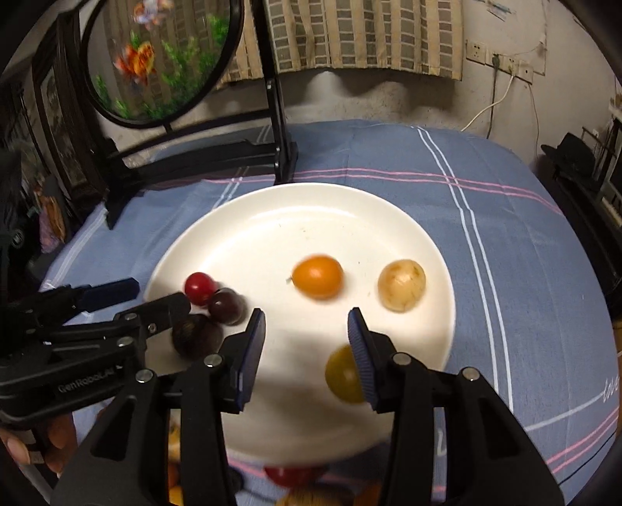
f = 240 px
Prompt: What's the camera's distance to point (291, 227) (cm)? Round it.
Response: 24 centimeters

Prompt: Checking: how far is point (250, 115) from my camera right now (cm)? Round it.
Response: 27 centimeters

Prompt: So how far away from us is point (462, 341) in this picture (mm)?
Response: 148 millimeters

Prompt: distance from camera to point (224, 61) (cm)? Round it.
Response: 21 centimeters

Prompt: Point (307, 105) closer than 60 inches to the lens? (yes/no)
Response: yes

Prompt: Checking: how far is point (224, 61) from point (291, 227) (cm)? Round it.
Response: 23 centimeters

